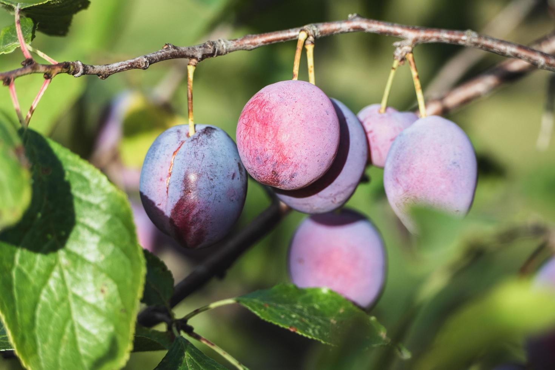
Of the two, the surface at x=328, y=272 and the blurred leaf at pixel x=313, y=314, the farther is the surface at x=328, y=272.
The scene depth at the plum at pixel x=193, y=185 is 25 centimeters.
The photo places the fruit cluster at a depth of 25 centimeters.
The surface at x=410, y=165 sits 25 centimeters from the camera.
